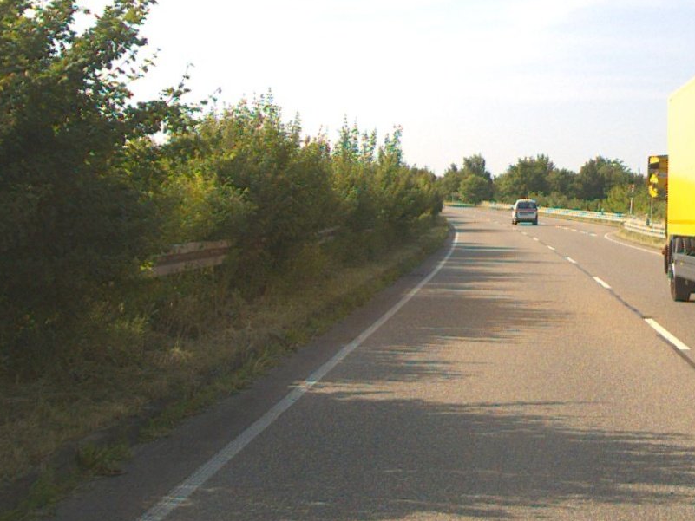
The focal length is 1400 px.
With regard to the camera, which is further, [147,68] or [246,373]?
[246,373]

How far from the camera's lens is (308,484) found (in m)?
7.99

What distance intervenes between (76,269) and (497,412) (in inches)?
128

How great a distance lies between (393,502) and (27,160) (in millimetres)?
3499

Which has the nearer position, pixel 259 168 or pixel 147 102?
pixel 147 102

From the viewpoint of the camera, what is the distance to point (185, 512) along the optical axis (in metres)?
7.30

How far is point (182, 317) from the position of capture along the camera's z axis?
14.5 meters

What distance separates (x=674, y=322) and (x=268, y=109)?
280 inches

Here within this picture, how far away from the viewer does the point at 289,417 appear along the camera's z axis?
34.2 ft

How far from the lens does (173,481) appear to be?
795cm

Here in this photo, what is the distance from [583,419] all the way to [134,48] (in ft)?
13.2

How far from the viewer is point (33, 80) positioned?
354 inches

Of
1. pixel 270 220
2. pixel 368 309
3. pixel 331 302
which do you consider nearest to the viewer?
pixel 270 220

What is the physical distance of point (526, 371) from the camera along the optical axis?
43.4 ft

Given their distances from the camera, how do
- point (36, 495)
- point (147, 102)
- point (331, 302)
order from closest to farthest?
1. point (36, 495)
2. point (147, 102)
3. point (331, 302)

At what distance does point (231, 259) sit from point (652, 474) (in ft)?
29.5

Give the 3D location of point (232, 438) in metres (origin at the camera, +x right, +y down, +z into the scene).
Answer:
(-0.75, 1.13, 9.58)

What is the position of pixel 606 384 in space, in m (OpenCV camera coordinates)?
(2.26, 1.04, 12.14)

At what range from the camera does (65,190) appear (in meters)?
9.75

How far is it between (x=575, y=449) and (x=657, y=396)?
2.71 metres

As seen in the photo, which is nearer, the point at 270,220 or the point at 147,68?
the point at 147,68

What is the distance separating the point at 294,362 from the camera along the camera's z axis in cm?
1393

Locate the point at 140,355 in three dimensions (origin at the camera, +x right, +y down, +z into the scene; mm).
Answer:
(-1717, 764, 12202)
